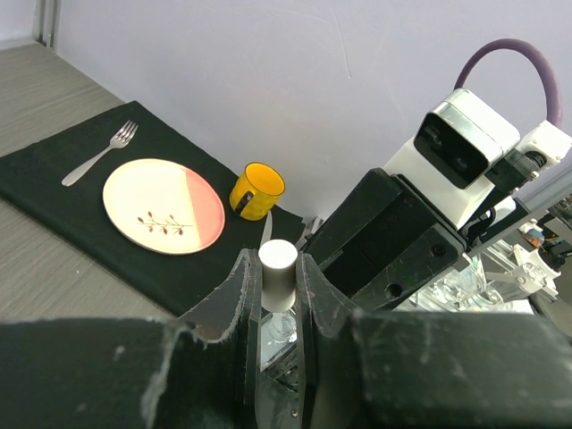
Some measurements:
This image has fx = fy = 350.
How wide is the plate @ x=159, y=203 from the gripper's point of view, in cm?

Around 20.8 cm across.

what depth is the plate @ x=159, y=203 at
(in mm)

Close to 608 mm.

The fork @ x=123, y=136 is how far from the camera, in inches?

26.2 in, roughly.

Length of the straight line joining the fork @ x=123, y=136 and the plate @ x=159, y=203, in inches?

Somewhere around 6.6 in.

